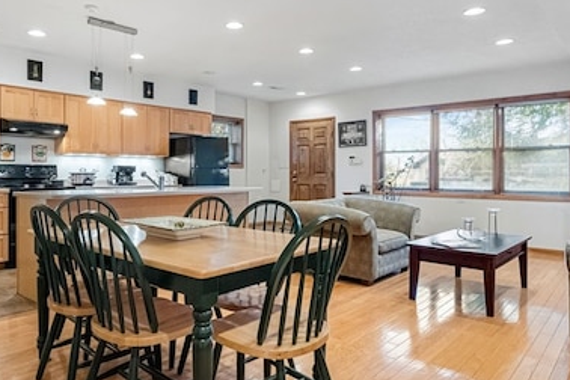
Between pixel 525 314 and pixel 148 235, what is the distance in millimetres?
3032

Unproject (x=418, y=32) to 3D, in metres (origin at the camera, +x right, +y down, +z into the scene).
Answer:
(1.34, -1.62, 4.52)

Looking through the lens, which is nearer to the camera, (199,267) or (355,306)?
(199,267)

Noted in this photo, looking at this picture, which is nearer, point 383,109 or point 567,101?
point 567,101

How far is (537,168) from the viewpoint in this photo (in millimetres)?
6412

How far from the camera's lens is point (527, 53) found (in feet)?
18.2

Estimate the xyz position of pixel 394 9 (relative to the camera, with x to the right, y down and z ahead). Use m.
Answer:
(0.94, -1.58, 3.84)

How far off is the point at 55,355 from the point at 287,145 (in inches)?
263

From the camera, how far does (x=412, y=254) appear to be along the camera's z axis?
396 centimetres

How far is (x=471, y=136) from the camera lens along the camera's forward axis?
22.5 ft

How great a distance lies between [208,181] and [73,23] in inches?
123

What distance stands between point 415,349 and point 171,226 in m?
1.77

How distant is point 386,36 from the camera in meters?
4.67

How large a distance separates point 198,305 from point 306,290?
251 cm

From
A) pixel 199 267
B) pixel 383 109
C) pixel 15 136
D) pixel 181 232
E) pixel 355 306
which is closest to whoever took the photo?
pixel 199 267

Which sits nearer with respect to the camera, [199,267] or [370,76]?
[199,267]

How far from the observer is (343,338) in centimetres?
303

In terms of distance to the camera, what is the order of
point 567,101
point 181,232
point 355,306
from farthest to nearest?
point 567,101 → point 355,306 → point 181,232

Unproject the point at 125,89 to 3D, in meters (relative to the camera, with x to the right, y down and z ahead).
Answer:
(-2.32, -1.46, 6.02)

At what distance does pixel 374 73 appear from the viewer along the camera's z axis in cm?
645

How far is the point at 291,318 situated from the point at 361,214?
7.75 feet

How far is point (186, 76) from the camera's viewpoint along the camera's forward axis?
6.46m

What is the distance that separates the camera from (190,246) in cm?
205
